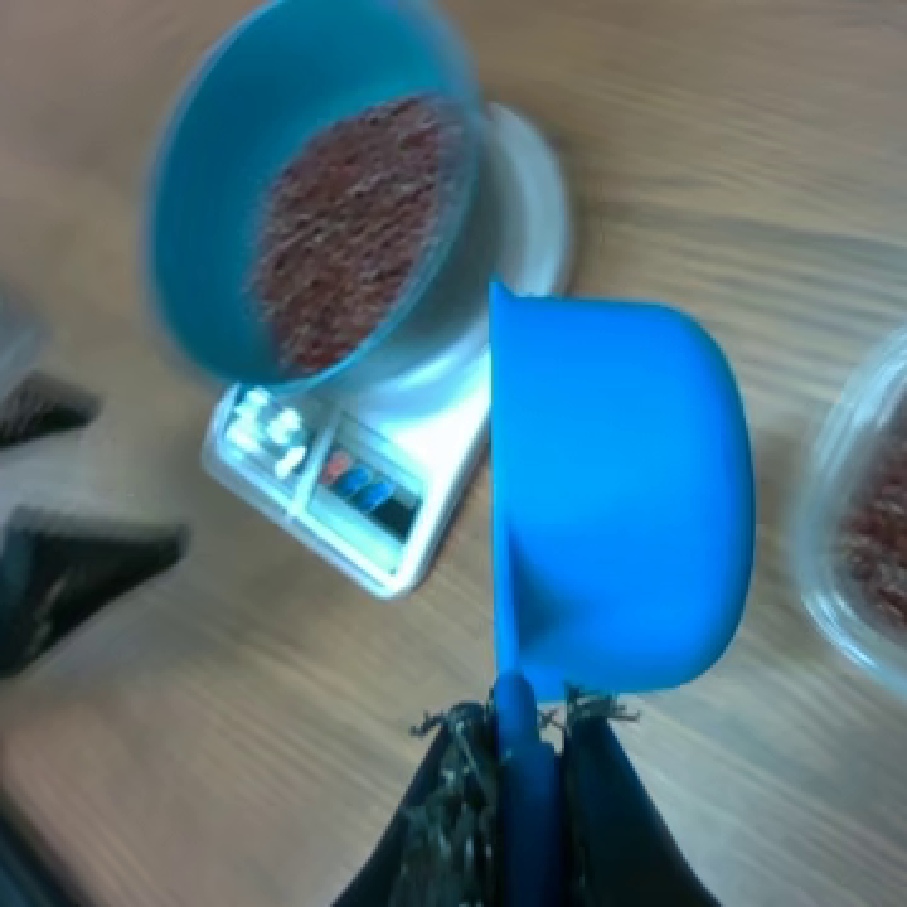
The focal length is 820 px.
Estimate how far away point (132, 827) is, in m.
0.457
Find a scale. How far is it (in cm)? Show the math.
Position in the image: (348, 462)
Edge pixels: (291, 530), (559, 161)
Apparent size = √((559 - 291)² + (530 - 161)²) = 456 px
True size ≈ 22.3 cm
Distance from the camera = focal length · true size / apparent size = 820 · 22.3 / 456 = 40.1 cm
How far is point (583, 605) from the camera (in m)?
0.099
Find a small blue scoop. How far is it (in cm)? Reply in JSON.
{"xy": [623, 477], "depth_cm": 9.9}
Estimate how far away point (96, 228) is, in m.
0.542
